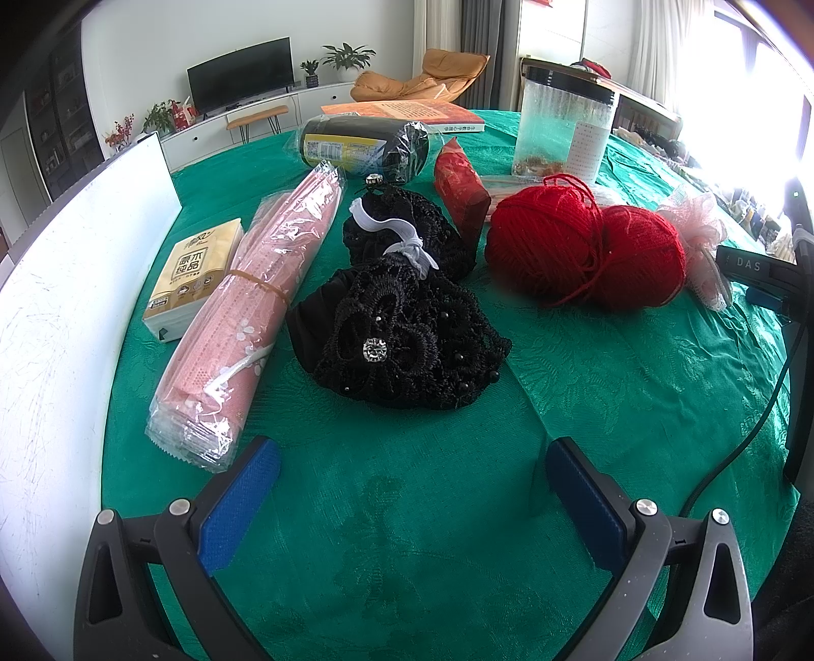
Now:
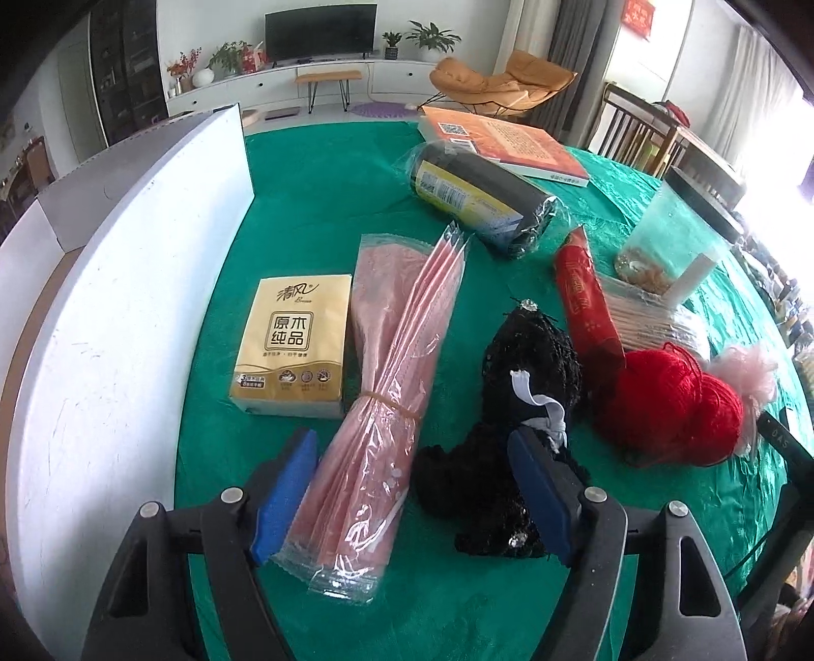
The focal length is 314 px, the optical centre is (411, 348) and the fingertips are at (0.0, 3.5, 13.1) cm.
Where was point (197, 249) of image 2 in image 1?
[130, 238]
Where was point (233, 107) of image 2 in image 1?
[153, 136]
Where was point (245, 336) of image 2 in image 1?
[160, 278]
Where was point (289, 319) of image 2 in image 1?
[190, 256]
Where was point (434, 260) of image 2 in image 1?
[303, 185]
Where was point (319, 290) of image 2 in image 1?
[214, 232]
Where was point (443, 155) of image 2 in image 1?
[319, 124]
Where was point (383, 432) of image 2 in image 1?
[236, 297]
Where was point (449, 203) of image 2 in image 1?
[330, 158]
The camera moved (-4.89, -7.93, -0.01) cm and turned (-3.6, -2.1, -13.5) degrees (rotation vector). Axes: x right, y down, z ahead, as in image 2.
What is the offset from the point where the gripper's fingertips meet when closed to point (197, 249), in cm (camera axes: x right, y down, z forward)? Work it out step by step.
Match in image 1: (130, 238)
Lens distortion: too large to triangulate
Depth by eye: about 15.7 cm
Right of the camera: about -13.5 cm
Down from the camera: about -6.2 cm
Offset = (right, down, depth) - fingertips = (-13.5, -6.2, 15.7) - (0.0, 3.5, 13.1) = (-13.5, -9.7, 2.6) cm
Would closing now pinch that exact spot? no
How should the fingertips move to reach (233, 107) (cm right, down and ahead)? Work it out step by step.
Match in image 1: (153, 136)
Lens distortion: too large to triangulate
Depth by eye: about 16.0 cm
Right of the camera: about -13.9 cm
Down from the camera: about -18.8 cm
Offset = (right, down, depth) - fingertips = (-13.9, -18.8, 16.0) - (0.0, 3.5, 13.1) = (-13.9, -22.3, 2.9) cm
Would closing now pinch that exact spot? no
